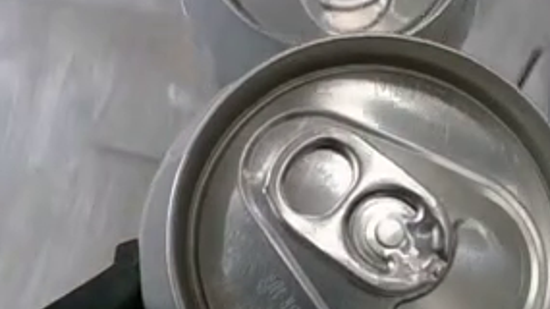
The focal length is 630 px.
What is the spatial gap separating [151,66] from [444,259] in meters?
0.200

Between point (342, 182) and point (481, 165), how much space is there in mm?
20

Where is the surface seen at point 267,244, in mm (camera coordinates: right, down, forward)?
(-1, 12, 82)

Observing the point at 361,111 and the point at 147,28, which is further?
the point at 147,28

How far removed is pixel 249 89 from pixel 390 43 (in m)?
0.021

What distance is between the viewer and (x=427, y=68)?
0.293ft

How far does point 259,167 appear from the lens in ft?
0.281

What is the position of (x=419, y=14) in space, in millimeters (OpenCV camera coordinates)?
(27, -26, 117)

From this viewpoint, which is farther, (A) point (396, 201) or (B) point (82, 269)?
(B) point (82, 269)

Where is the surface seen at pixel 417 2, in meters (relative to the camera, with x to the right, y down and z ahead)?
(0.027, -0.028, 0.117)

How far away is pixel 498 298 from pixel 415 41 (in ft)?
0.121

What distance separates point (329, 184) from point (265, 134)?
0.011 m

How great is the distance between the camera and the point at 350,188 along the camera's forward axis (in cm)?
8.3

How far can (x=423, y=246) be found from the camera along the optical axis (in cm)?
8.1

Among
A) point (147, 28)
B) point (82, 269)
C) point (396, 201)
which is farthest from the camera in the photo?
point (147, 28)

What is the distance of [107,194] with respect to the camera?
0.246 m

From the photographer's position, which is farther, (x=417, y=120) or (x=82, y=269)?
(x=82, y=269)

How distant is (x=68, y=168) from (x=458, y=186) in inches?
7.69

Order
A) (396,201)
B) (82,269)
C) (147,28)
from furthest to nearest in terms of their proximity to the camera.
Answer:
(147,28), (82,269), (396,201)

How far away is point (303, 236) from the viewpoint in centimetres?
8.0

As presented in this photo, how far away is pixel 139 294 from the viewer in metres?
0.087

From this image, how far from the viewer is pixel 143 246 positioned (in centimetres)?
8.6

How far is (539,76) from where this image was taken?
0.255 meters
